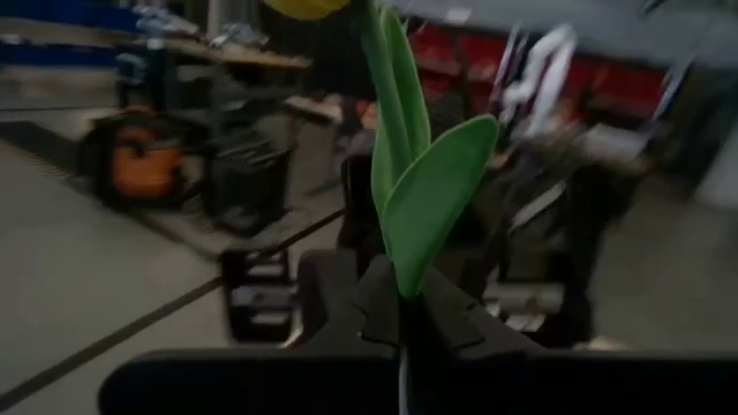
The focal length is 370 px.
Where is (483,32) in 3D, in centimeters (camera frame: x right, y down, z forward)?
(127.9, -203.0, 422.7)

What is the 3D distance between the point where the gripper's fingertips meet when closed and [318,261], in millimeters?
90

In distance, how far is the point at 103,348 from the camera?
1.535 m

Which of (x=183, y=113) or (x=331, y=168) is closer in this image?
(x=183, y=113)

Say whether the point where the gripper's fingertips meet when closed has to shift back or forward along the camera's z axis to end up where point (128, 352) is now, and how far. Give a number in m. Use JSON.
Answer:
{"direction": "forward", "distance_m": 1.430}

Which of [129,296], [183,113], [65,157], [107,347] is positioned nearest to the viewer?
[107,347]

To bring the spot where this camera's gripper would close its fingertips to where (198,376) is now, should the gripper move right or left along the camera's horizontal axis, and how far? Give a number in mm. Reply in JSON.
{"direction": "left", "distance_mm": 27}

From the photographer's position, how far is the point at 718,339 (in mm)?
2470

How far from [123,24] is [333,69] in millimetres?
2285

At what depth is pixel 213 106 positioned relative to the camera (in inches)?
133.04

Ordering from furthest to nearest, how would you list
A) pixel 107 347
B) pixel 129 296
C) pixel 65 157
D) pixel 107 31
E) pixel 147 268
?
1. pixel 107 31
2. pixel 65 157
3. pixel 147 268
4. pixel 129 296
5. pixel 107 347

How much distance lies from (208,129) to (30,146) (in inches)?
54.37

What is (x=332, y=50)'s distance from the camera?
13.925 feet

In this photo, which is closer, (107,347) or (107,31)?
(107,347)

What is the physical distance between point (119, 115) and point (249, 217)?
3.618 ft

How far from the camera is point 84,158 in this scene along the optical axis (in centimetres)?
262.2

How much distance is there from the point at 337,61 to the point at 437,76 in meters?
1.153

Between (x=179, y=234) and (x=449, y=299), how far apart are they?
8.735 feet

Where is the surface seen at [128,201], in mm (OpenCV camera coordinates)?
(-1683, -68, 2565)

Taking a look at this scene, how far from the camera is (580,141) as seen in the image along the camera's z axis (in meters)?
2.408

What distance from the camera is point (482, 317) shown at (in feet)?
0.227

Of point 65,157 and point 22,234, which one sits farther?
point 65,157

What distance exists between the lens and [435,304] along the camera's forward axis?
2.95 inches

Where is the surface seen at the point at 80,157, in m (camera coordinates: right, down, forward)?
(-2.093, -0.386, 2.653)

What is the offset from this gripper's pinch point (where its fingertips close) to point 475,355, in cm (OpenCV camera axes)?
(0.5, 0.3, -5.4)

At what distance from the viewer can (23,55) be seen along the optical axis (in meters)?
3.839

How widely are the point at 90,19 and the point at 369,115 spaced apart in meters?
3.287
